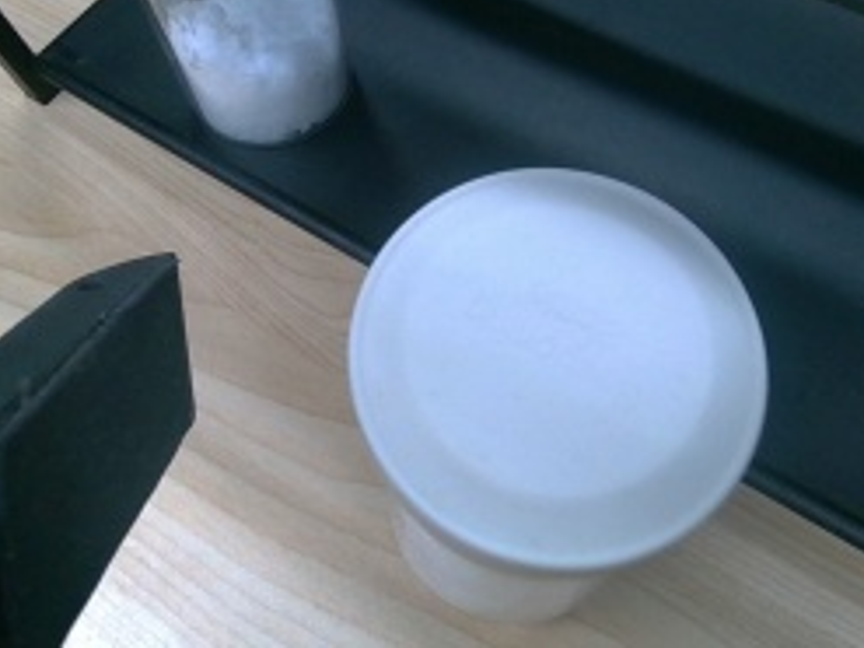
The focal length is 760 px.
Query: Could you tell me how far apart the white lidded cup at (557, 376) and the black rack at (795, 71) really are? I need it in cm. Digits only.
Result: 25.7
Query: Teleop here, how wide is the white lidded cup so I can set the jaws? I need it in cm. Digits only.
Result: 6.0
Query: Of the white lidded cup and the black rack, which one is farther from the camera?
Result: black rack
